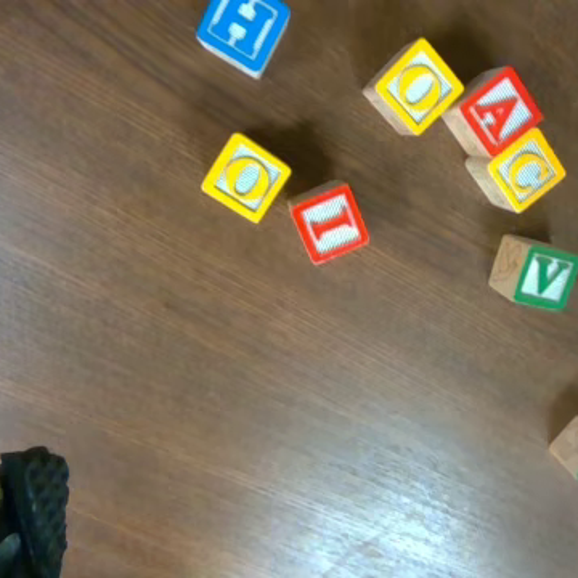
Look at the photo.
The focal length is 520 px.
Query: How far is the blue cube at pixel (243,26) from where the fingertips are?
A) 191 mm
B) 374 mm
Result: A
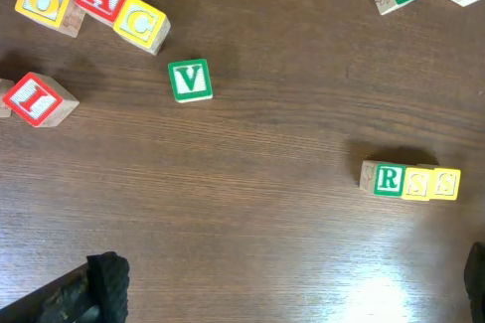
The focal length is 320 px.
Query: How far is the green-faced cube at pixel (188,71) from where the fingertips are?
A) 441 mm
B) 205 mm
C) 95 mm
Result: B
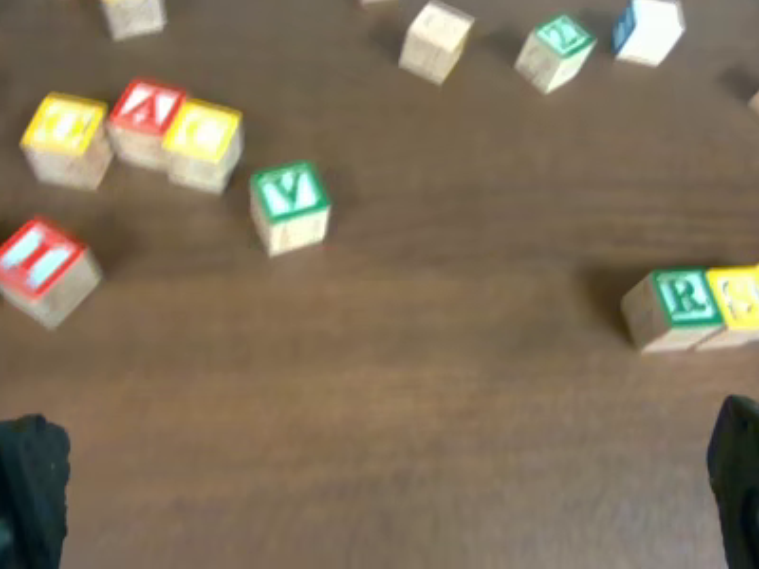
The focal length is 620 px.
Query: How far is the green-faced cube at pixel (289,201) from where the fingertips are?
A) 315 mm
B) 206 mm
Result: B
